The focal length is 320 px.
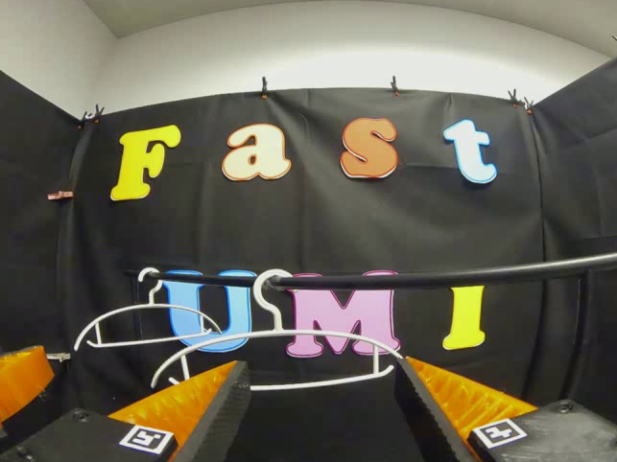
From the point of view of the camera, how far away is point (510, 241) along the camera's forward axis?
92.1 centimetres

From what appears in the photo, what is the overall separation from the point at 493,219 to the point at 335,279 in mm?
871

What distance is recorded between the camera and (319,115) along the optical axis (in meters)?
0.997

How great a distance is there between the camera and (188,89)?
3.856 feet

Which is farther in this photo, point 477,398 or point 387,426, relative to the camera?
point 387,426

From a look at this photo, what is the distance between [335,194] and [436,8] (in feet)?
5.925

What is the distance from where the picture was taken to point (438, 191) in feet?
3.137

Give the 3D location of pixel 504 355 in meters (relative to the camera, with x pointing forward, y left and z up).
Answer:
(0.822, -0.672, -0.496)

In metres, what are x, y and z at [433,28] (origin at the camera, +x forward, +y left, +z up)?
(1.326, -0.732, 1.364)

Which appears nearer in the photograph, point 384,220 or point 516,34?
point 384,220

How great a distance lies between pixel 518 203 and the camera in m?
0.956

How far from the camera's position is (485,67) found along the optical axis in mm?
1225

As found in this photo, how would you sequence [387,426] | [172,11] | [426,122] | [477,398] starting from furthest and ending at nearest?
[172,11] → [426,122] → [387,426] → [477,398]

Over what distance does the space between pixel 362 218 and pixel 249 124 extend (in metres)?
0.528

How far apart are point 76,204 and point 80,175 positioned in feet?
0.423

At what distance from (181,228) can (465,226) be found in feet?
3.048

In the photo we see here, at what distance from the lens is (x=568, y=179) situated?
0.860 metres

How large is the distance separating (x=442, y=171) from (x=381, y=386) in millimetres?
835

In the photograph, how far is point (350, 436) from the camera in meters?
0.790

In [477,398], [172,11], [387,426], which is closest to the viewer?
[477,398]

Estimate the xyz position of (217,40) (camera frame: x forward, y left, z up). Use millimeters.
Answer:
(1284, 497, 1144)

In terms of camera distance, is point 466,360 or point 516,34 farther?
point 516,34

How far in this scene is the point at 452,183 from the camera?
96.3cm
